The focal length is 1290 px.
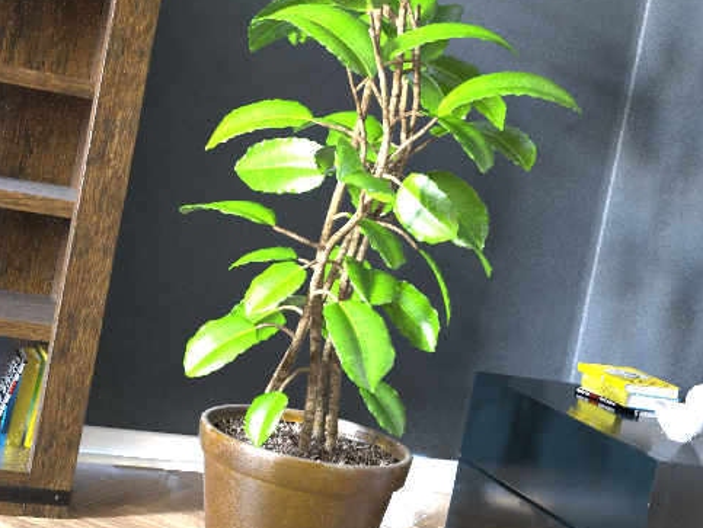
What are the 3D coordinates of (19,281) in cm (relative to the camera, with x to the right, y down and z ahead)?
(-72, 4, 278)

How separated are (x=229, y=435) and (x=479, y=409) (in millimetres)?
714

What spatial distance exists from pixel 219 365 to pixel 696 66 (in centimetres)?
160

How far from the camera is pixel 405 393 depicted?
10.6 feet

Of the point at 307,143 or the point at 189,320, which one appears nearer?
the point at 307,143

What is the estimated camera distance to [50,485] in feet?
8.16

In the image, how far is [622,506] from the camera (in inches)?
90.9

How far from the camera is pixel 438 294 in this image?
10.6 feet

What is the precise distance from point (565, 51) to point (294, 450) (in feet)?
4.88

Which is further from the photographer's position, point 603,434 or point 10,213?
point 10,213

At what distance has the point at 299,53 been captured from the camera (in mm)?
2992

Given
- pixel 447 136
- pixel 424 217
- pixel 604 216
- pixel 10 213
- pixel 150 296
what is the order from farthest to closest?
1. pixel 604 216
2. pixel 447 136
3. pixel 150 296
4. pixel 10 213
5. pixel 424 217

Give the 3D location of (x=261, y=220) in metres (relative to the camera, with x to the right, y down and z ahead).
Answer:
(-0.15, -0.07, 2.08)

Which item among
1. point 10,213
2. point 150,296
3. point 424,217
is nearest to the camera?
point 424,217

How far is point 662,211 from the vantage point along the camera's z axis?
10.4ft

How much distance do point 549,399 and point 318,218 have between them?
0.75 meters

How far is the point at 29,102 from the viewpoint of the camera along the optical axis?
8.94 feet

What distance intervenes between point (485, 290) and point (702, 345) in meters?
0.56

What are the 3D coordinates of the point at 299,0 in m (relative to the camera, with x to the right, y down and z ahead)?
(-0.09, -0.46, 2.26)

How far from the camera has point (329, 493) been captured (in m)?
2.11

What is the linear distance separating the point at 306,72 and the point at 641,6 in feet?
3.07

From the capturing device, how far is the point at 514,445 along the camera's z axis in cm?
265

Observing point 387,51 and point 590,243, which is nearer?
point 387,51
